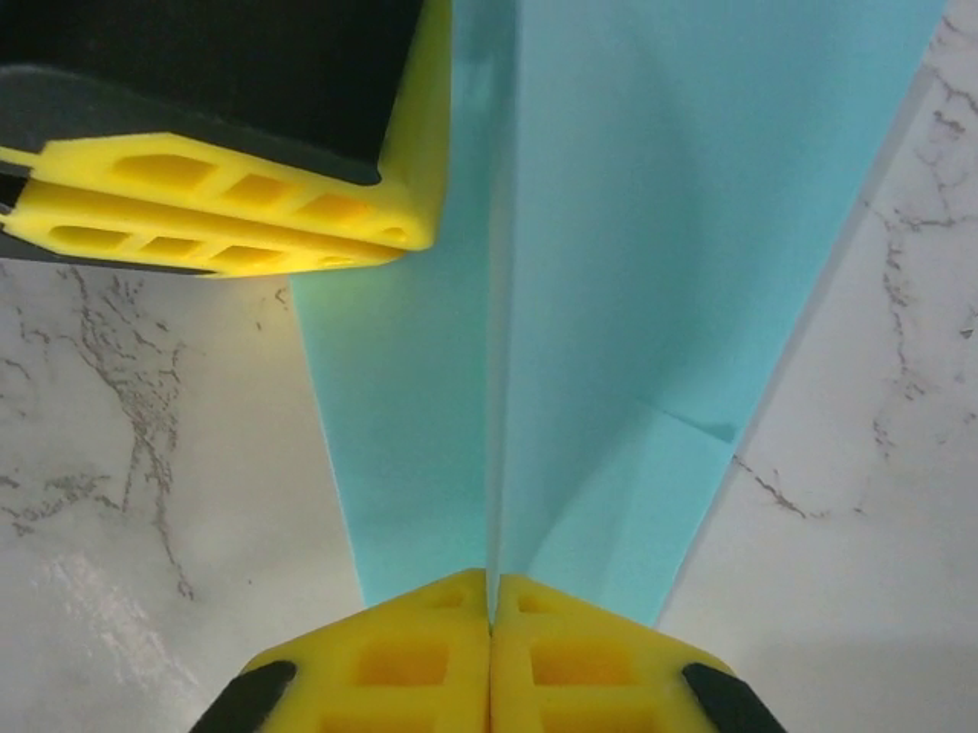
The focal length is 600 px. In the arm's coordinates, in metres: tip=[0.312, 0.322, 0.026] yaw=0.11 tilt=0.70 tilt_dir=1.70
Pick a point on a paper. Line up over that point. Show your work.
Paper: pixel (680, 168)
Where the gripper would land: (493, 596)
Error right in the picture ≈ 0.038 m
Error up in the picture ≈ 0.082 m
Picture right, in the arm's axes = (cos(yaw), sin(yaw)) = (cos(0.11), sin(0.11)) = (0.994, 0.110)
Picture up, in the arm's axes = (-sin(yaw), cos(yaw)) = (-0.110, 0.994)
Move = error right * picture right + error up * picture up = 0.038 * (0.994, 0.110) + 0.082 * (-0.110, 0.994) = (0.029, 0.086) m
Goal = tip + move = (0.312, 0.322) + (0.029, 0.086) = (0.341, 0.408) m
Length of the move = sqrt(0.029^2 + 0.086^2) = 0.091 m
Lined up before the move (within 0.02 m)? 0.091 >= 0.02, so no
